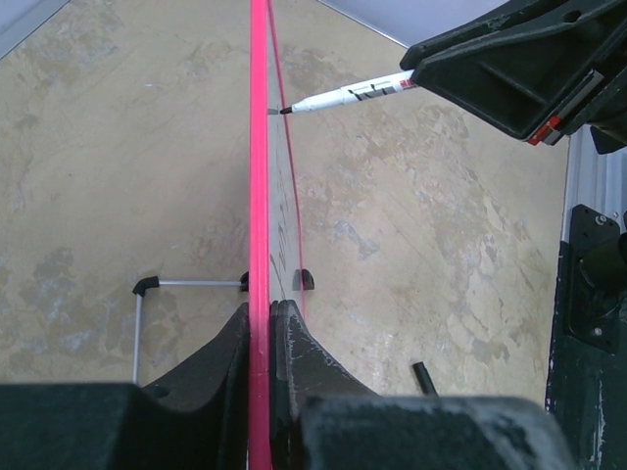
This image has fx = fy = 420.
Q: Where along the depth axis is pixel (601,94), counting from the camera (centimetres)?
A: approx. 23.6 centimetres
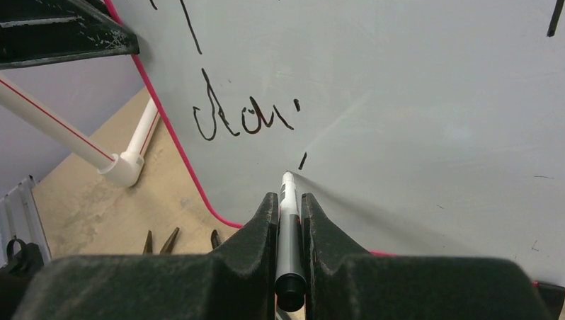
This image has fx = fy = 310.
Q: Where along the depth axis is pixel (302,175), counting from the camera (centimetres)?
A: approx. 22.6 centimetres
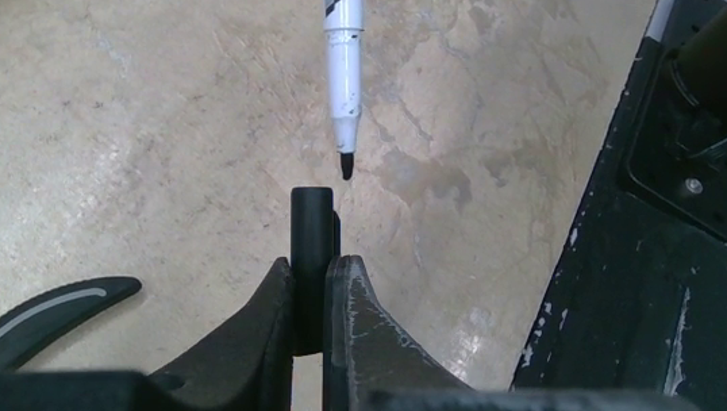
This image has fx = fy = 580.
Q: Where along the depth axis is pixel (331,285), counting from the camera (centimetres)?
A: approx. 12.2 centimetres
